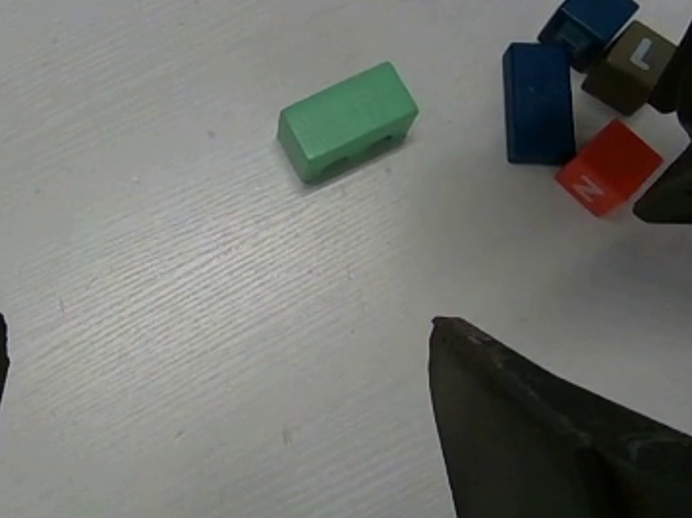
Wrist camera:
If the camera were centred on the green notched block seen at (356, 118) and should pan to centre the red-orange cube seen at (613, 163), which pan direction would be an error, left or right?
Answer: left
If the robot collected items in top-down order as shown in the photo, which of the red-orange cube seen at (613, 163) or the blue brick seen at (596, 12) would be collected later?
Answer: the red-orange cube
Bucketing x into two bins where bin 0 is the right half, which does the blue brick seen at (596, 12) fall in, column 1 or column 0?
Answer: column 0
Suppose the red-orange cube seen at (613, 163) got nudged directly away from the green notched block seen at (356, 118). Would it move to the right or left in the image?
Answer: right
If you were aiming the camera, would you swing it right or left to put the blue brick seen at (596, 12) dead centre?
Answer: right
